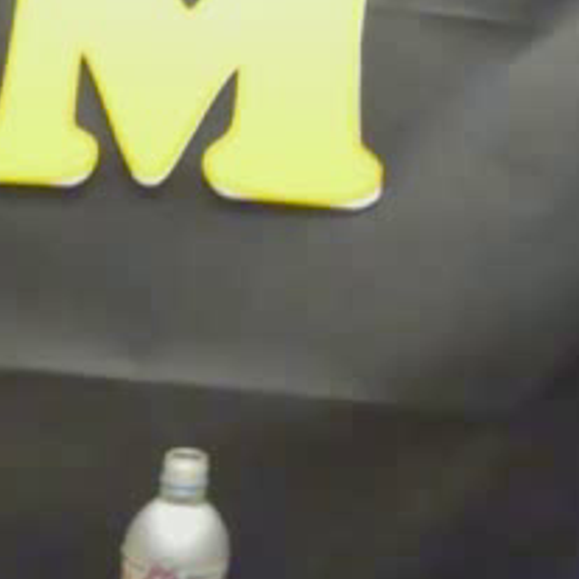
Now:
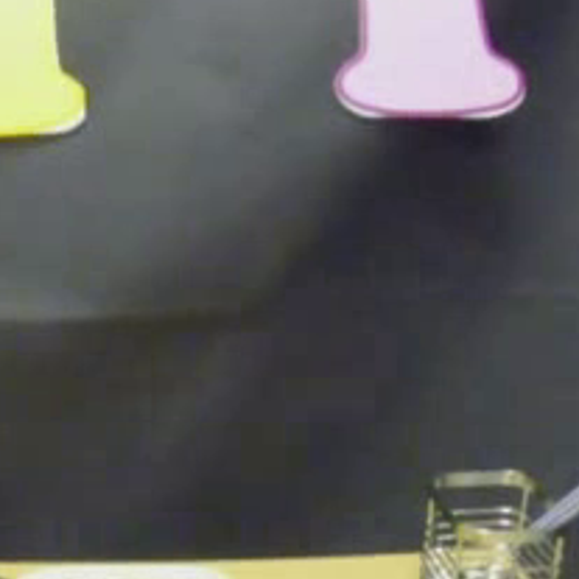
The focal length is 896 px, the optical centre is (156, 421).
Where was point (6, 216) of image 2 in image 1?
[284, 285]
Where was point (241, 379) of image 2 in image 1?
[491, 471]
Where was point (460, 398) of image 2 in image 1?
out of view
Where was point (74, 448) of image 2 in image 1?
[318, 523]
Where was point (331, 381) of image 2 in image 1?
[571, 482]
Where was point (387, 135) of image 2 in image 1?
out of view
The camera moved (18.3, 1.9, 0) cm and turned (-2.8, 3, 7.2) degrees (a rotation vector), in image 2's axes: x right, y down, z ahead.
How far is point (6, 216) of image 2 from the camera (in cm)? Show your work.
In image 1: (284, 285)
Lens distortion: too large to triangulate
Depth: about 73.8 cm
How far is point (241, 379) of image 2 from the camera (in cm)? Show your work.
In image 1: (491, 471)
Lens distortion: too large to triangulate
Depth: about 76.2 cm
